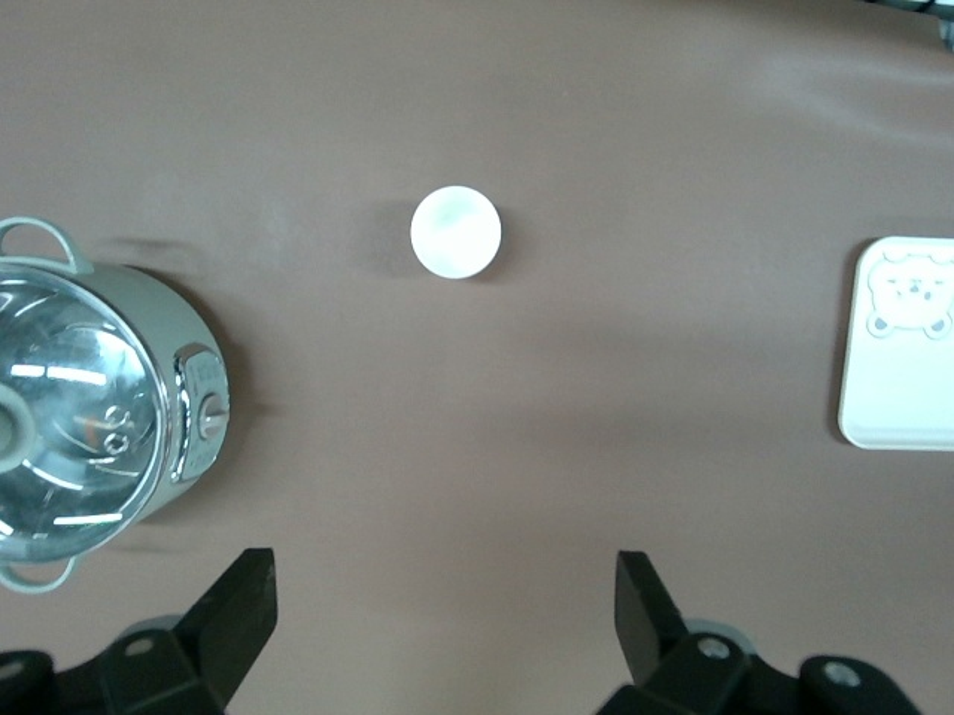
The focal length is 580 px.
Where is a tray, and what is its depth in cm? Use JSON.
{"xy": [902, 343], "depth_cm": 60.2}
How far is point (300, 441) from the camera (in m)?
0.597
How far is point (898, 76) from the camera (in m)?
0.571
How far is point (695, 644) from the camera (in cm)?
10.6
